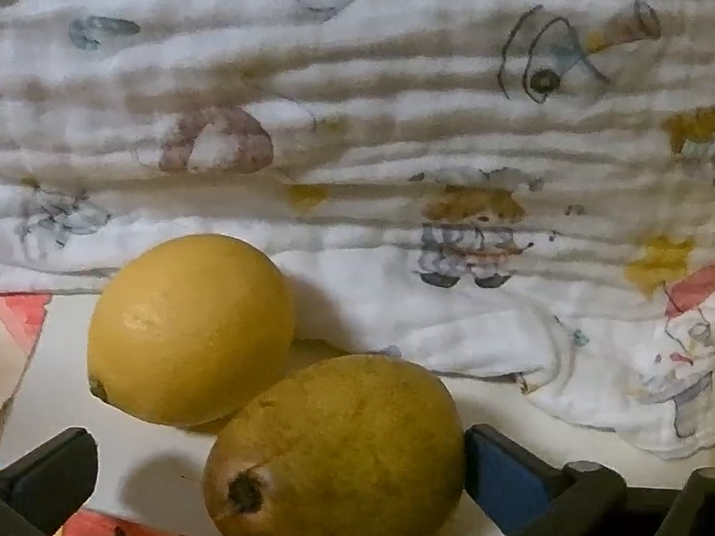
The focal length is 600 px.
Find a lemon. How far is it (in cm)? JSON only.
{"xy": [193, 326], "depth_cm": 15.4}
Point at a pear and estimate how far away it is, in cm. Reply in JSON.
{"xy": [340, 470], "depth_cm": 11.3}
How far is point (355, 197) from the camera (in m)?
0.19
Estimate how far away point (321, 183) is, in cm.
18.6
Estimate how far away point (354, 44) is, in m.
0.15
